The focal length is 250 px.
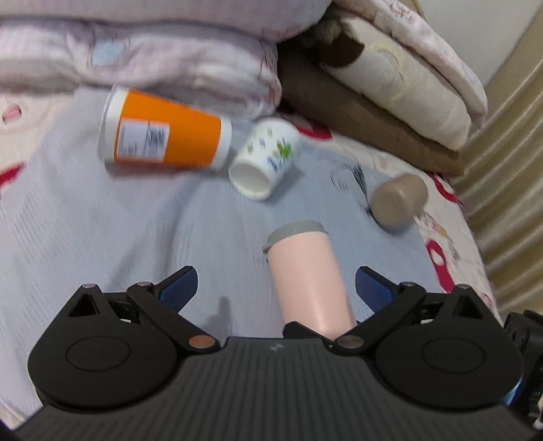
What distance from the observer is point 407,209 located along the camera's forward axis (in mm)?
340

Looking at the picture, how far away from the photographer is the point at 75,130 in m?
0.240

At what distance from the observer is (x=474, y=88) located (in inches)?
18.10

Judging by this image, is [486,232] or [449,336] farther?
[486,232]

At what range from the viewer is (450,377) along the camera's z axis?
1.49 inches

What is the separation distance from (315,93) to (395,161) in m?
0.286

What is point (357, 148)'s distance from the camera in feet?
1.776

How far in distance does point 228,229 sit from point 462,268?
595 millimetres

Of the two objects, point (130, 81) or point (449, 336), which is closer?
point (449, 336)

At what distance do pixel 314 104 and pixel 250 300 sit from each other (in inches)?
16.00

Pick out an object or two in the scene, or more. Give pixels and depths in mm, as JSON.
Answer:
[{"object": "white printed cup", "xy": [267, 156], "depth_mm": 273}, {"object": "orange cup", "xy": [166, 135], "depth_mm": 226}, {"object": "beige cup", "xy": [400, 200], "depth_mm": 341}, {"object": "light blue bedspread", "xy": [118, 221], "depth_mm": 210}]

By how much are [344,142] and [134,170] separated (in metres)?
0.437

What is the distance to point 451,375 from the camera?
39 millimetres

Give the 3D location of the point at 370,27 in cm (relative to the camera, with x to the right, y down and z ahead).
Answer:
(19.2, -35.8, 38.0)

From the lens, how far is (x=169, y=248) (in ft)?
0.717

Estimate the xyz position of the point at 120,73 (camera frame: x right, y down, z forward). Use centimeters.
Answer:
(-22.0, -19.3, 27.5)

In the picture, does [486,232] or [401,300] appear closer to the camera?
[401,300]

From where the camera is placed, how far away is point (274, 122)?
30.3 cm
